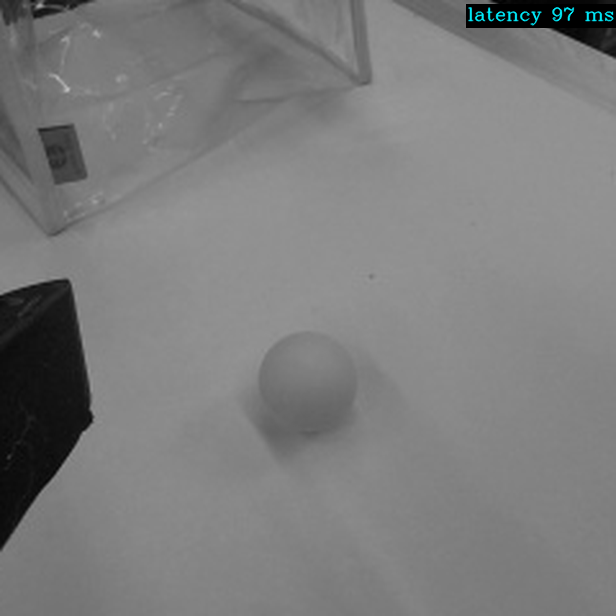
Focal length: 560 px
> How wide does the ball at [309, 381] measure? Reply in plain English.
It's about 39 mm across.
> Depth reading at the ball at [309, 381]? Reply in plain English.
The camera is 209 mm from the ball at [309, 381].
